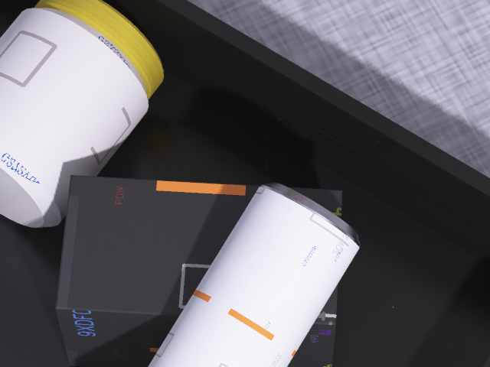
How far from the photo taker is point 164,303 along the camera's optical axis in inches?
35.70

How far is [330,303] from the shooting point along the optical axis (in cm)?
90.6

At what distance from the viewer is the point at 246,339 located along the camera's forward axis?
86.3cm

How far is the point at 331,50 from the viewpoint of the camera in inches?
41.54

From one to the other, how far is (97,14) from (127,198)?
0.333ft

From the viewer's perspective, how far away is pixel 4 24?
3.477 feet

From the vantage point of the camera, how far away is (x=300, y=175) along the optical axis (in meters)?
1.021

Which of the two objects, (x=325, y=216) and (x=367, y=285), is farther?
(x=367, y=285)

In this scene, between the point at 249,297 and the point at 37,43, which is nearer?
the point at 249,297

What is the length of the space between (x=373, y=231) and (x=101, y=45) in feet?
0.553

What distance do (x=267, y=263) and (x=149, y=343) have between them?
0.100 meters

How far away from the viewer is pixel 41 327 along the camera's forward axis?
0.986 metres

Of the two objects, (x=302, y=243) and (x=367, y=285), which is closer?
(x=302, y=243)

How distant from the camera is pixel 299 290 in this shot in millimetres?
869

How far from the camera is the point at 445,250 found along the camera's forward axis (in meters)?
1.002

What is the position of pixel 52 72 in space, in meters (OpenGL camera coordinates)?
(-0.093, 0.054, -0.956)

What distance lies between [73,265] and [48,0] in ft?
0.491

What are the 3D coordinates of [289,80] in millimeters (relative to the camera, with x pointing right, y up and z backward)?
(21, 50, -965)

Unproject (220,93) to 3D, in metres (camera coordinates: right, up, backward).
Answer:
(-0.013, 0.047, -1.028)

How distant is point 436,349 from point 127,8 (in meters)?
0.234

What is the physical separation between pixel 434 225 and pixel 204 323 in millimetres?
179
